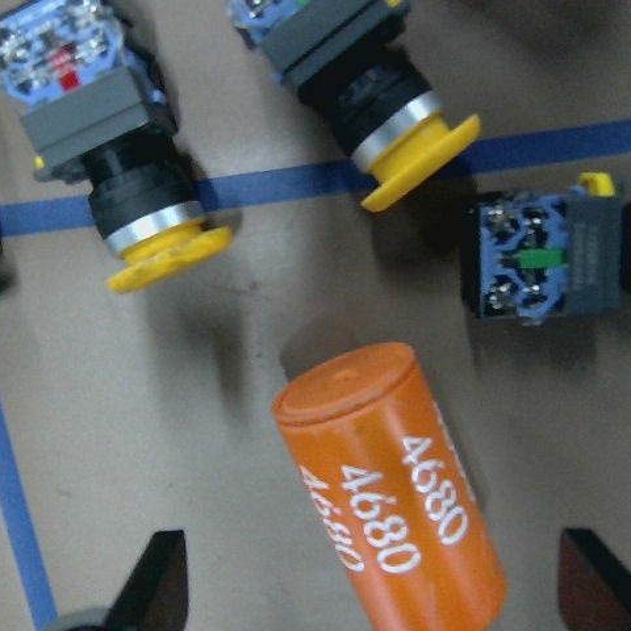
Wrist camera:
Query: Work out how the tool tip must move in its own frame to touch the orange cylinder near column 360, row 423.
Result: Left 0.004m, up 0.030m and forward 0.002m
